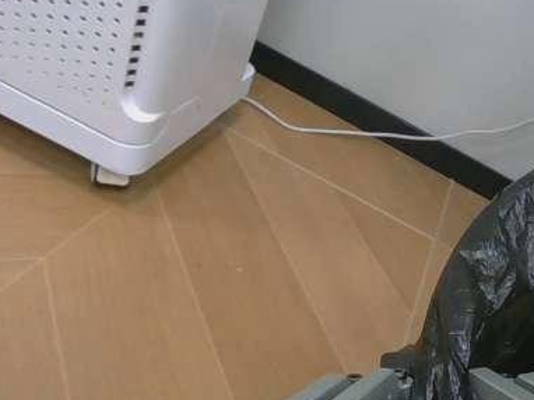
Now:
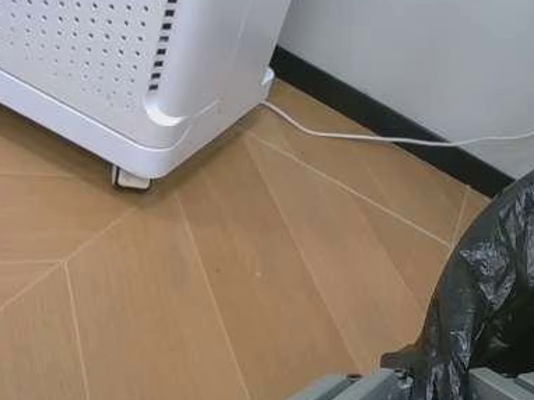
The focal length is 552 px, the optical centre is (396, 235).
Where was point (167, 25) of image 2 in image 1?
[141, 22]
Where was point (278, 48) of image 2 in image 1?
[259, 44]
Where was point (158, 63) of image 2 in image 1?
[133, 60]
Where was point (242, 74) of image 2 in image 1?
[220, 71]
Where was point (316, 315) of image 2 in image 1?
[298, 309]
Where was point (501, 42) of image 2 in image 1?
[481, 36]
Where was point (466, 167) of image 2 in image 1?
[449, 160]
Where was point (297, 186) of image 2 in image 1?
[279, 182]
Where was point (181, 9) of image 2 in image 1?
[155, 4]
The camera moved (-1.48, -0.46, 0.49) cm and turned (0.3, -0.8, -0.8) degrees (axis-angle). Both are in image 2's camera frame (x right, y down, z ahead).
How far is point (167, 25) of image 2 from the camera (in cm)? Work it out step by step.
Match in image 1: (141, 22)
Lens distortion: small
Without the rotation = (141, 22) rotated by (-0.3, 0.8, 0.8) degrees = (154, 23)
Parallax in x = 154 - 167 = -13 px
Pixels from centre = 154 - 396 = -242 px
Depth = (focal length × move right - pixels from centre × move ahead) / parallax = (552 × (-1.48) - (-242) × 0.49) / (-13) = (-816.96 - (-118.58)) / (-13) = -698.38 / (-13) = 53.7 cm
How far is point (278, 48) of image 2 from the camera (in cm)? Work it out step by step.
Match in image 1: (259, 44)
Lens distortion: small
Without the rotation = (259, 44) rotated by (-0.3, 0.8, 0.8) degrees = (270, 46)
Parallax in x = 270 - 278 = -8 px, too small to triangulate
Estimated depth ≈ 104.0 cm
